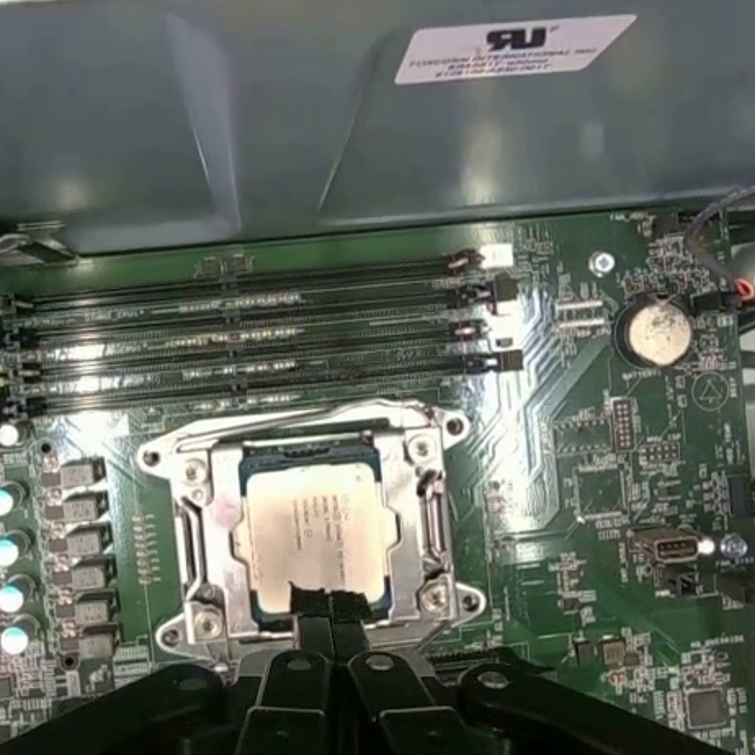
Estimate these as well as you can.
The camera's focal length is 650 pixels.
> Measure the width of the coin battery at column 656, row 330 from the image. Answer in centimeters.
2.4 centimeters
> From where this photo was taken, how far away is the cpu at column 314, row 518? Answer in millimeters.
195 millimeters
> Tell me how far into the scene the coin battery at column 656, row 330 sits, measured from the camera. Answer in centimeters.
20.1 centimeters
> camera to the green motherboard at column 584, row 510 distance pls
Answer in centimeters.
20.7 centimeters
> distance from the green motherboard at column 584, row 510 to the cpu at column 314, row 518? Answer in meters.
0.088 meters
